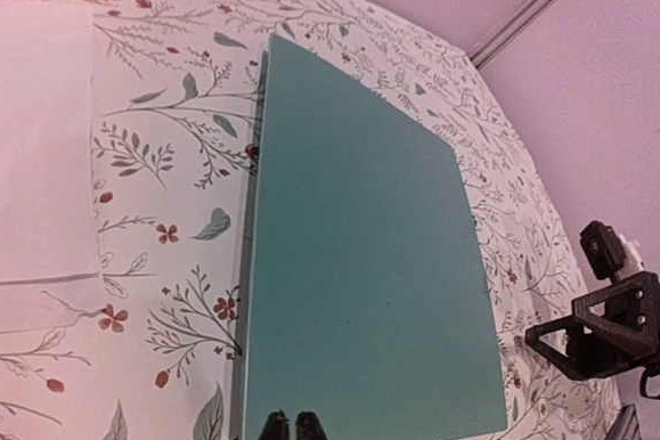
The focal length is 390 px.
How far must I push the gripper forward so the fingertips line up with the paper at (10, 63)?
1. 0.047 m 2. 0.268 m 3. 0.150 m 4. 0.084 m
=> 3
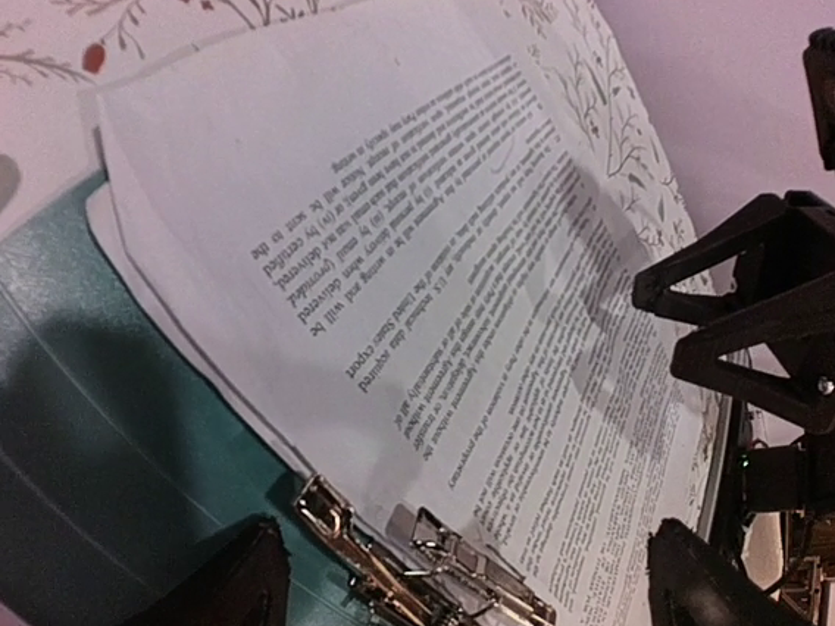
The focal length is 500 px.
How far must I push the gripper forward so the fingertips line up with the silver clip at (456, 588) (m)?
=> 0.012 m
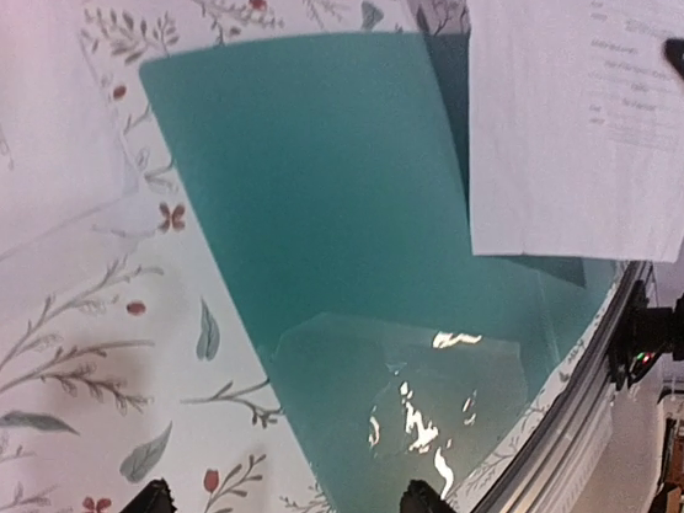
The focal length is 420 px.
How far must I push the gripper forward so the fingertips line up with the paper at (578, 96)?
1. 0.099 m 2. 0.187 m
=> 2
